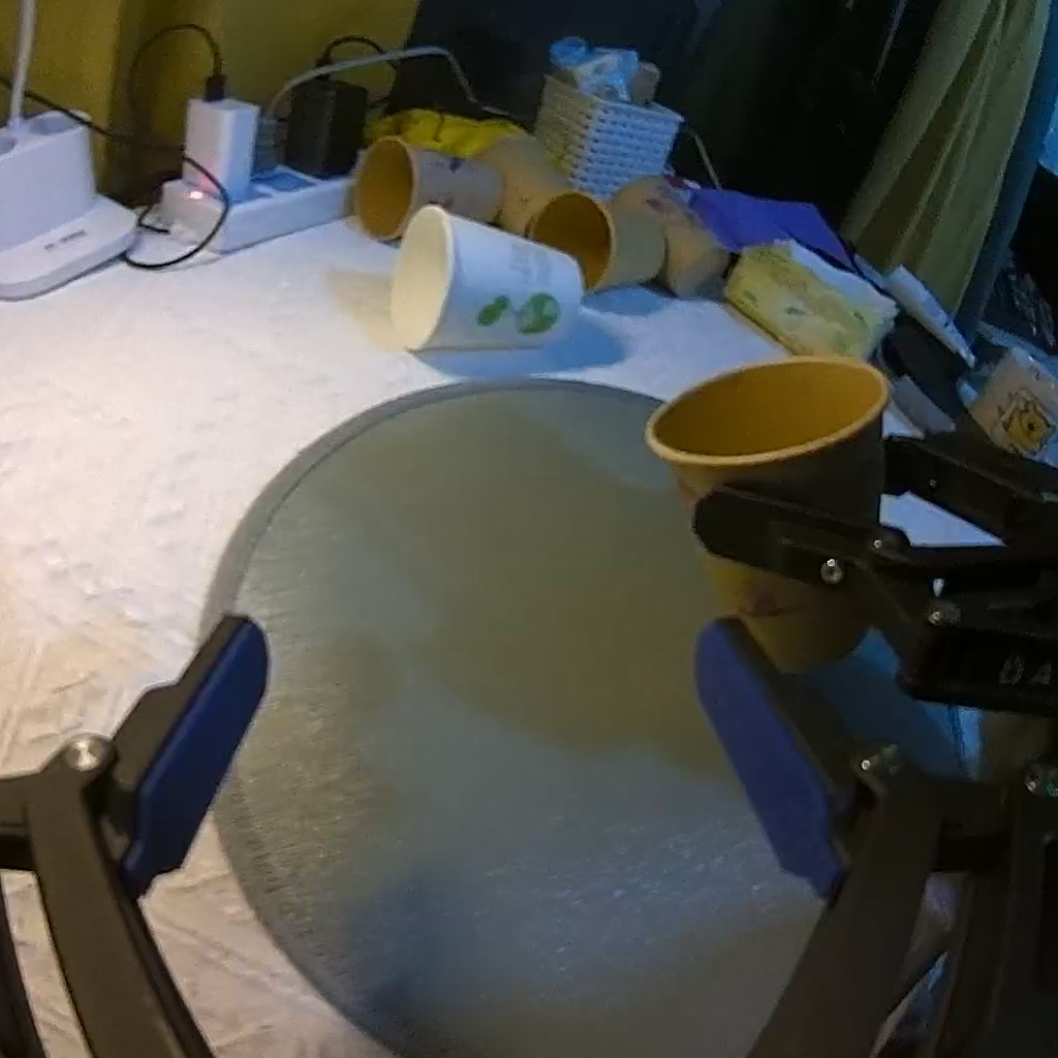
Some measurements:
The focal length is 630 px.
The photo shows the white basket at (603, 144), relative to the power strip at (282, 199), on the right.
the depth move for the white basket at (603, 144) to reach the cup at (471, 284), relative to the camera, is closer
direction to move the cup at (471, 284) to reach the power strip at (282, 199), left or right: left
